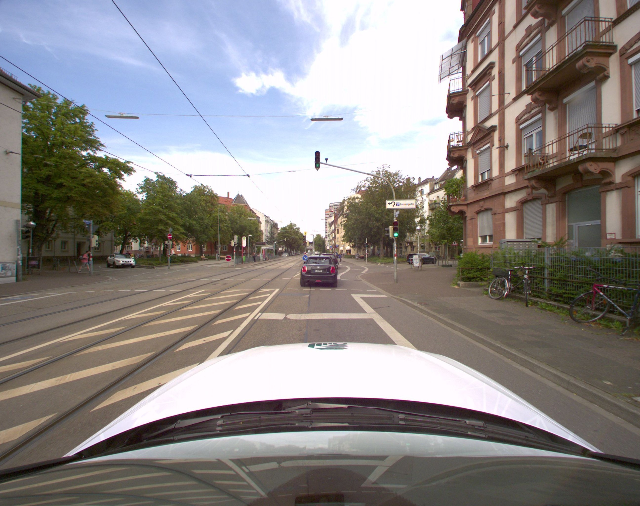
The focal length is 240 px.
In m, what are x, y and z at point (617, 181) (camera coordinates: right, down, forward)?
(9.94, -2.34, 8.14)

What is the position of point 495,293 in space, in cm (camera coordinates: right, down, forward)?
(547, 131, 764)

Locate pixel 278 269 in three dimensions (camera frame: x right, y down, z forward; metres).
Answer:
(-4.11, 1.63, 21.56)

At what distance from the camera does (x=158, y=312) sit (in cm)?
625

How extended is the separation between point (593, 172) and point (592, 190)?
4.54 ft

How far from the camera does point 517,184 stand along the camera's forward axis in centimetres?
1195

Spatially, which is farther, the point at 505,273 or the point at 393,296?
the point at 393,296

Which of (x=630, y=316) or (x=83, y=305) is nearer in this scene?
(x=630, y=316)

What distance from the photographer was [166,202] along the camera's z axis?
32.9 m

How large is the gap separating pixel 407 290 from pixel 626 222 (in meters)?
7.27

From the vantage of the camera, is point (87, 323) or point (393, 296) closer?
point (87, 323)

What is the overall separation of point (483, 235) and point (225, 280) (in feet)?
50.9

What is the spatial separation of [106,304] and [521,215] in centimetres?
1736

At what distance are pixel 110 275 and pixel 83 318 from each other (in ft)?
57.0

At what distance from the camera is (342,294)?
8.81 m

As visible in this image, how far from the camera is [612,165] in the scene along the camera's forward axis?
819cm

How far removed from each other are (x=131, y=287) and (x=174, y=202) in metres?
26.8

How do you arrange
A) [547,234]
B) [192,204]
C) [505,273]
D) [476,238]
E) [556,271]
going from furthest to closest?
[192,204] → [476,238] → [547,234] → [505,273] → [556,271]

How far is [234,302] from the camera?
7.43 metres

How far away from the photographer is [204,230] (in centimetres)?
4441

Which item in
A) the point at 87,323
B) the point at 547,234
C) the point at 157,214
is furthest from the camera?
the point at 157,214

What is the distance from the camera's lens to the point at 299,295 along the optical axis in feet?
28.3

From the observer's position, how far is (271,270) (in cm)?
2092
